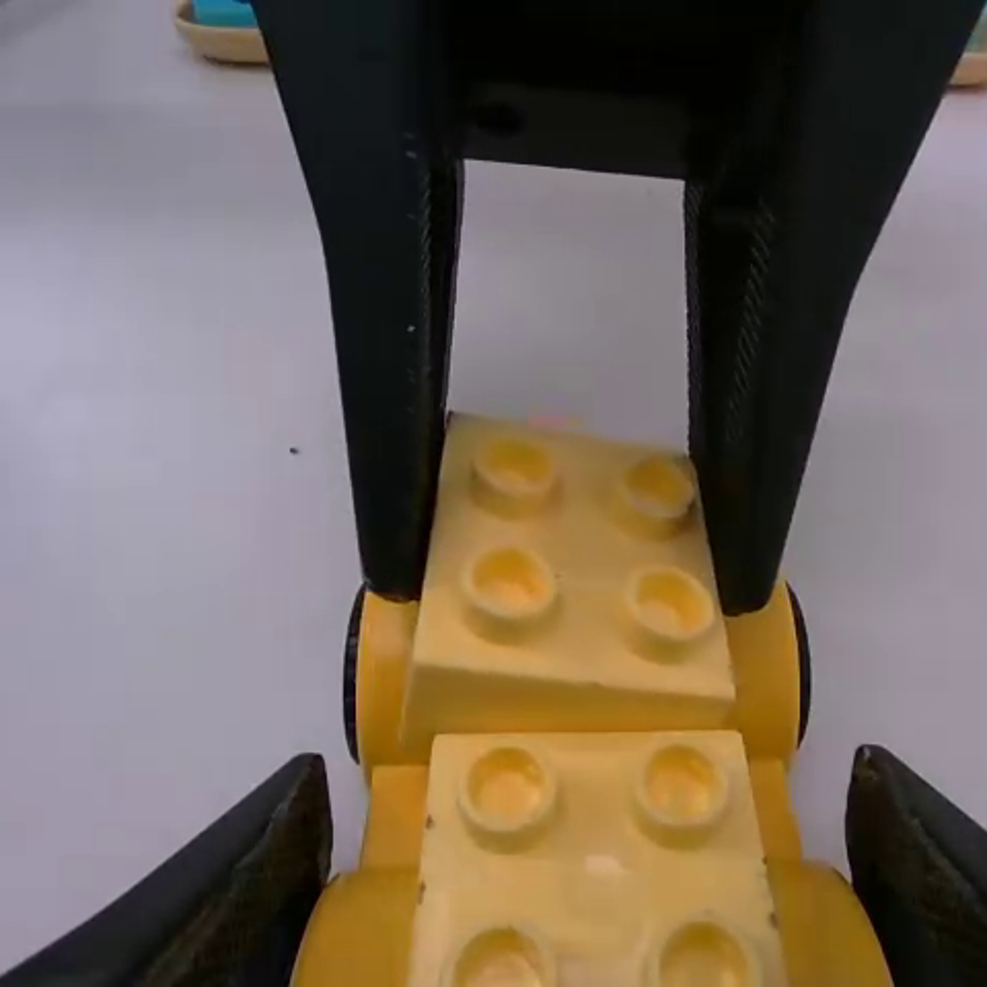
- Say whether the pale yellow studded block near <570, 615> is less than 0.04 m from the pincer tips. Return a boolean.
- True
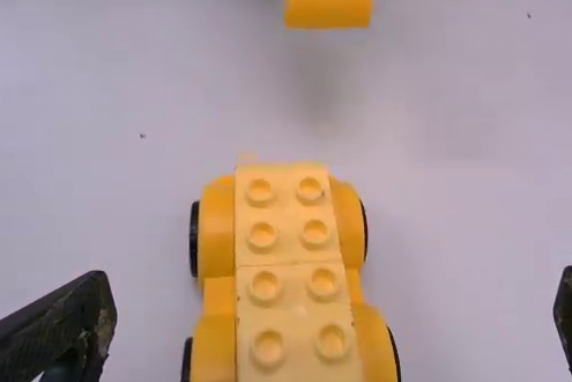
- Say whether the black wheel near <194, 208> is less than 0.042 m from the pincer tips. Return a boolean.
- False
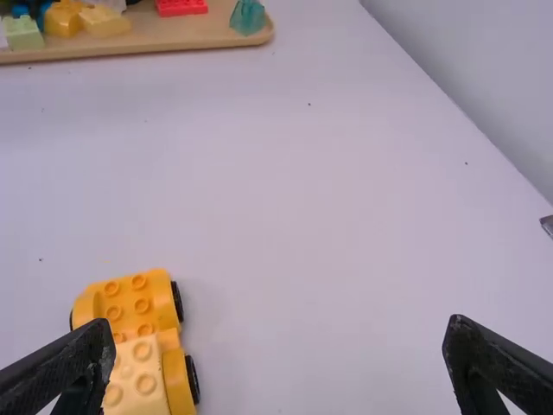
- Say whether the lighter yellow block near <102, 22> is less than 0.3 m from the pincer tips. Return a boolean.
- False
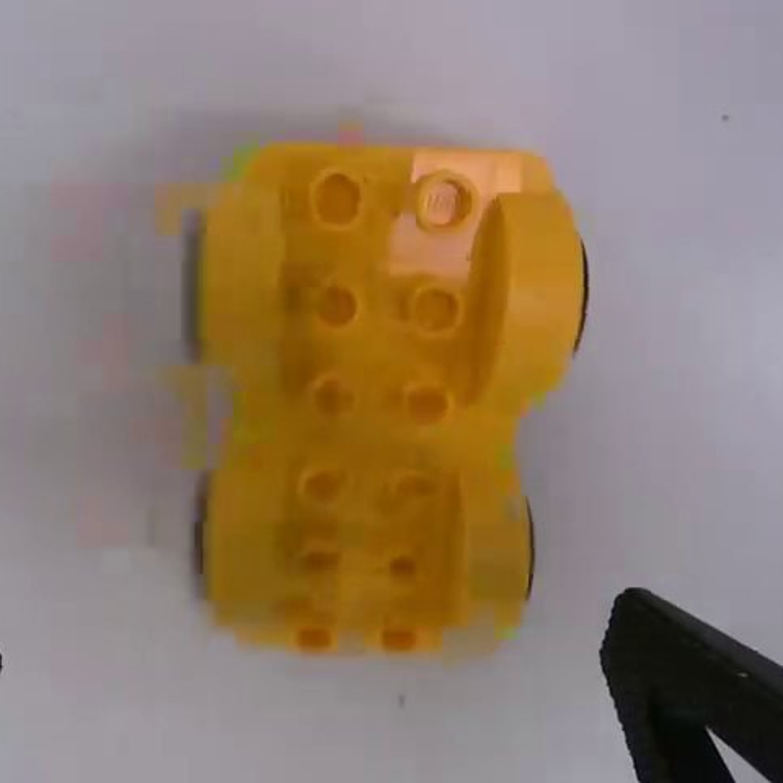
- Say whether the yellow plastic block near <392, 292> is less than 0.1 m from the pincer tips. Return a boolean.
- True
